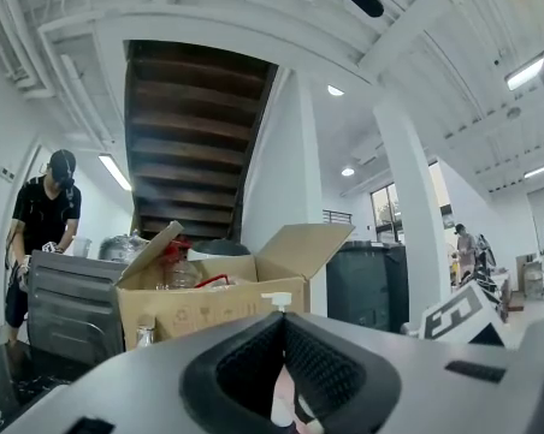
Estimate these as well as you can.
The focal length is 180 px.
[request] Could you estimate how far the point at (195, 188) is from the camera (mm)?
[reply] approximately 2042mm
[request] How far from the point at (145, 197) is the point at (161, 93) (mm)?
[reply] approximately 1142mm
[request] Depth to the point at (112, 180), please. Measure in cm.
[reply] approximately 282.4cm
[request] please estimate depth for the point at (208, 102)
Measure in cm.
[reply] approximately 141.6cm
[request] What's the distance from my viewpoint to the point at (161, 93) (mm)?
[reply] approximately 1267mm
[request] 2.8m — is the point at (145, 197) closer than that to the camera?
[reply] yep
